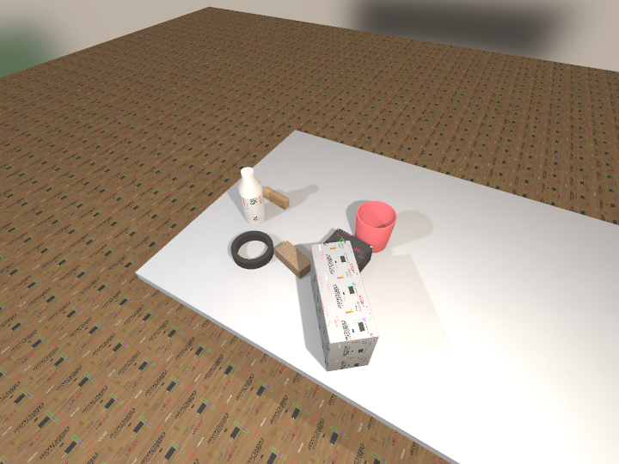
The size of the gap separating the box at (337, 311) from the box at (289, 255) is 2 centimeters.
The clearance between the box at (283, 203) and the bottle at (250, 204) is 4 centimeters.
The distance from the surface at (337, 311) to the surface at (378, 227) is 34 centimeters.
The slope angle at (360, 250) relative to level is 0°.
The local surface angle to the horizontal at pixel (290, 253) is 0°.
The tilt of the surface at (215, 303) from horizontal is 0°.
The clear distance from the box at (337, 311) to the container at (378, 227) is 9 centimeters.
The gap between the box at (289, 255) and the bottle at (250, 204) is 11 centimeters.
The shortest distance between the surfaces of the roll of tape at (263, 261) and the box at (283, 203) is 11 centimeters.
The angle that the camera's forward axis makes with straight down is 42°.
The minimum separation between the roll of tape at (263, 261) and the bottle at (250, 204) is 4 centimeters.
